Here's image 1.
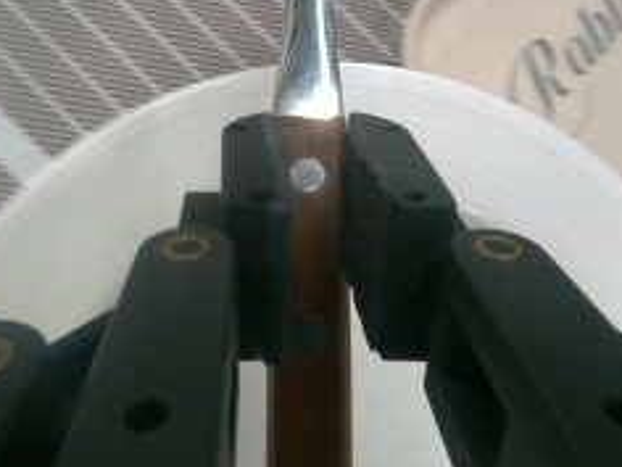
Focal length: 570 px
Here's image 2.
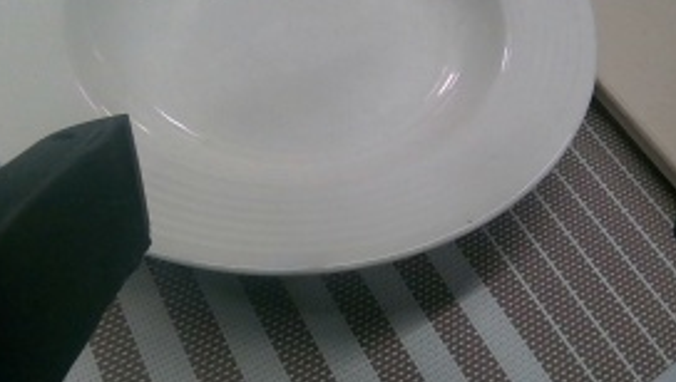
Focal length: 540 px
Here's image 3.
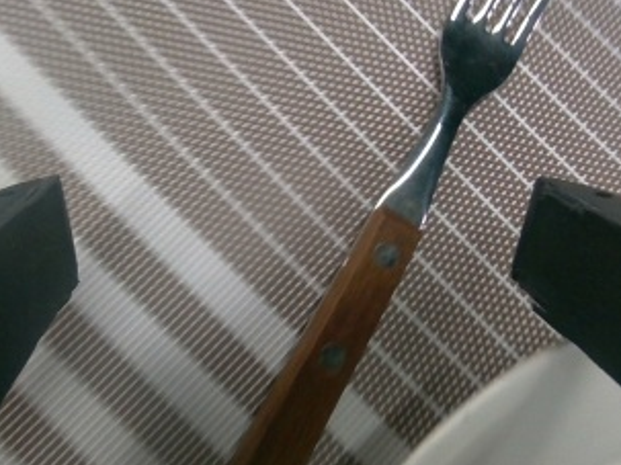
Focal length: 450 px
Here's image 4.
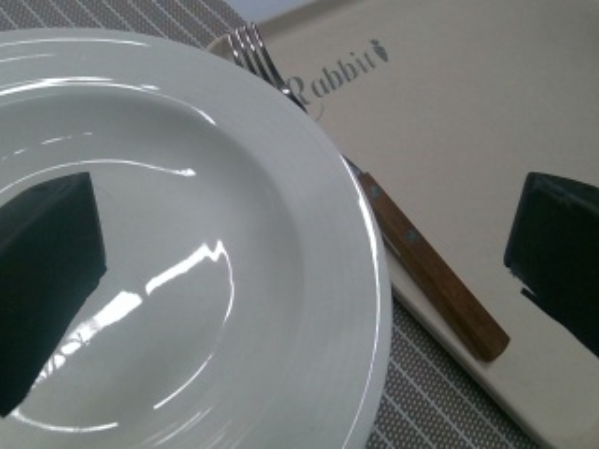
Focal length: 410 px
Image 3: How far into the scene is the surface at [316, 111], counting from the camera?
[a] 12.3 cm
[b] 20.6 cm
[a]
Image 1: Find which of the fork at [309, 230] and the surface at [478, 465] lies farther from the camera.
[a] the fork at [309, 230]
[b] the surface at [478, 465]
[a]
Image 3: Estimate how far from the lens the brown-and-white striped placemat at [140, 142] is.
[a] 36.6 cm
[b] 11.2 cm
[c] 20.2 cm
[b]
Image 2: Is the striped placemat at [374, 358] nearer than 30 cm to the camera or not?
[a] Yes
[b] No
[a]
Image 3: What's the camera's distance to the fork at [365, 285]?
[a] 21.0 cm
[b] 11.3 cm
[b]
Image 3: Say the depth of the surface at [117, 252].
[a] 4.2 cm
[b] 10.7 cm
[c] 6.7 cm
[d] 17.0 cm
[b]
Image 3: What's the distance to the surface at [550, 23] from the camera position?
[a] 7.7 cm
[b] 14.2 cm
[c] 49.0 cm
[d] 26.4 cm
[b]
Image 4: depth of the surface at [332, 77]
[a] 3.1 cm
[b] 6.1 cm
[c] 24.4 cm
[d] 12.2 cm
[c]
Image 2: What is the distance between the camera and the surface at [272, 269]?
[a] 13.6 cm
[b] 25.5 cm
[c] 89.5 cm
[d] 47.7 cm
[a]
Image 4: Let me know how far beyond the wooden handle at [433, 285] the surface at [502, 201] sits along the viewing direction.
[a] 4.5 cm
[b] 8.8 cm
[a]
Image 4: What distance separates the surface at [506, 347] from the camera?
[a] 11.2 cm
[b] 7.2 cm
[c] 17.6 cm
[c]
